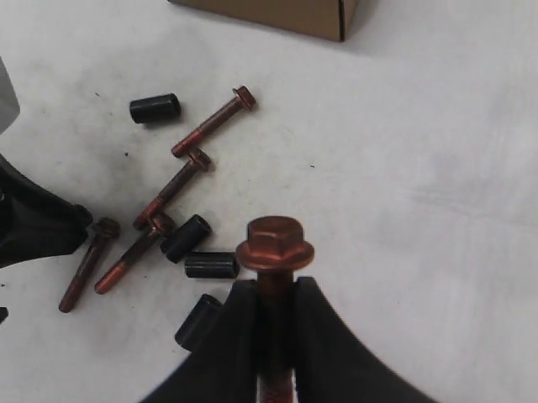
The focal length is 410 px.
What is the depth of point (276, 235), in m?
0.098
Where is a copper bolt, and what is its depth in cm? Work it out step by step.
Position in the image: (161, 224)
Edges: (94, 287), (169, 217)
Size in pixels = sqrt((169 - 94)^2 + (287 - 217)^2) = 103 px
Actual size ≈ 7.5 cm
Depth = focal length * actual size / size in pixels = 410 * 7.5 / 103 = 29.9 cm
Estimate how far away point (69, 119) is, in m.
0.328
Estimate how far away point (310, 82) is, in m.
0.298
